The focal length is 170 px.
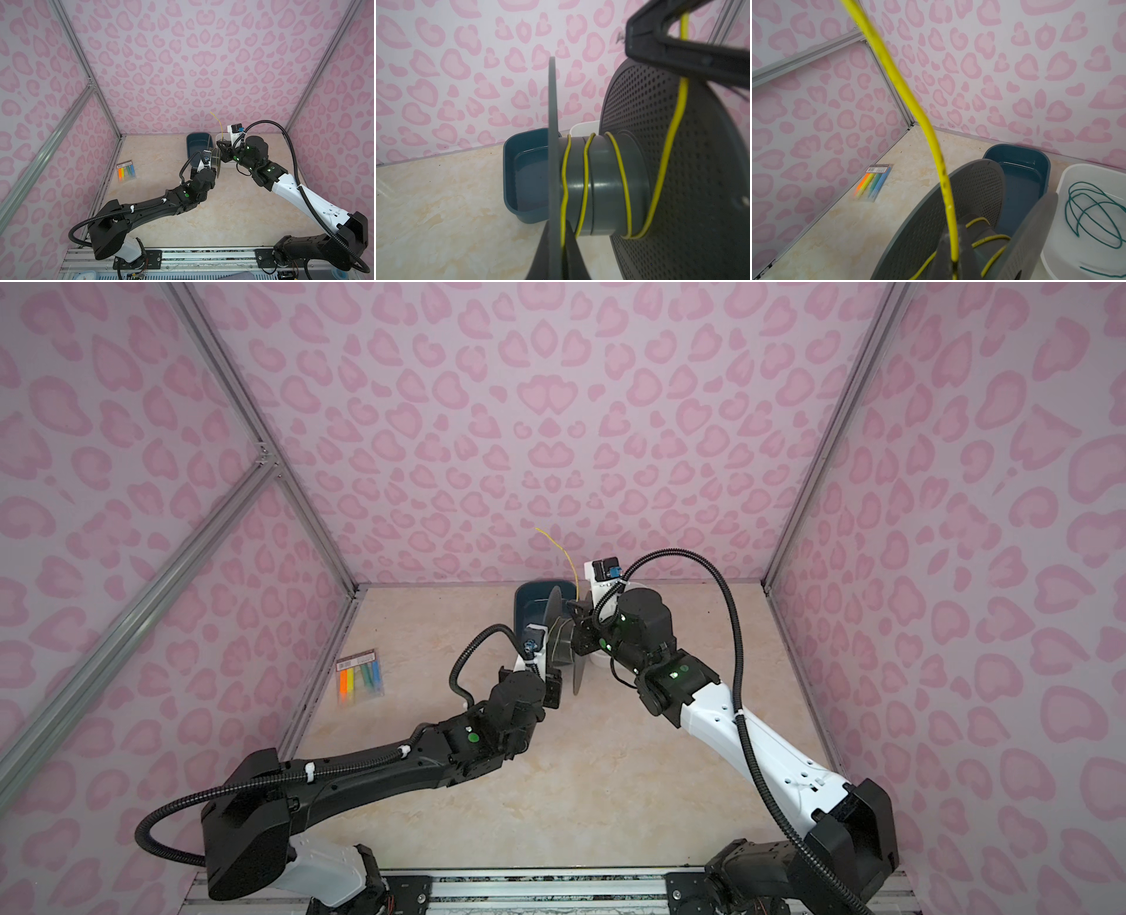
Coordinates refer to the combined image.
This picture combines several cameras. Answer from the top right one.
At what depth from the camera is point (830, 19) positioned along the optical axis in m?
0.59

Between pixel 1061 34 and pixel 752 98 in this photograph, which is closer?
pixel 1061 34

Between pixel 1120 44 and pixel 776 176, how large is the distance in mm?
921

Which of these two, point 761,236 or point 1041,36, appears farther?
point 761,236

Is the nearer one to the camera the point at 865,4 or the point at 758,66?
the point at 758,66

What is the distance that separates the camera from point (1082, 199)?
0.36 m

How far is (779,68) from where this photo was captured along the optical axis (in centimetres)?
50.6

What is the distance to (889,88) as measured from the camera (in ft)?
2.58

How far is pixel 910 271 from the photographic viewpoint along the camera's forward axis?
140 millimetres

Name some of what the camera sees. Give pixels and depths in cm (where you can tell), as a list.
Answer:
- white bin [1106, 172]: 33.6 cm
- dark blue bin [1017, 150]: 46.1 cm
- thin green cord [1102, 216]

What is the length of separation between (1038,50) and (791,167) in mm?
786

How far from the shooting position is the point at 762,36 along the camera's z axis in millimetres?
495

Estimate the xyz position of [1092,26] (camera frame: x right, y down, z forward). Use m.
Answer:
(0.285, -0.198, 0.291)

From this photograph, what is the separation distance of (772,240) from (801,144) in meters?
0.30

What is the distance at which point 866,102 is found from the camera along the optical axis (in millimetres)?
732

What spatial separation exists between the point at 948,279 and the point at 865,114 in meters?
0.75

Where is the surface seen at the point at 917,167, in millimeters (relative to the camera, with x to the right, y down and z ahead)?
(-72, 93, 621)

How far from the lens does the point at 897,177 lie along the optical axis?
620 mm
